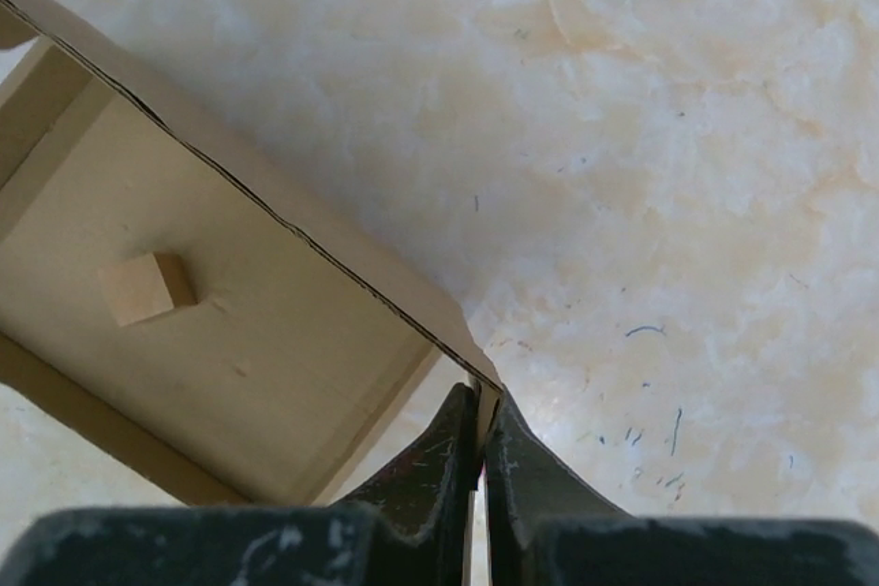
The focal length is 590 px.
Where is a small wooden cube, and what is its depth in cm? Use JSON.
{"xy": [145, 282], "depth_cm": 25.2}
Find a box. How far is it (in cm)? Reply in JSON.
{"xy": [234, 380], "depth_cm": 27.4}
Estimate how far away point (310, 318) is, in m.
0.27
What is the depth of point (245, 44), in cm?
26.7
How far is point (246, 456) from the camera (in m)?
0.28
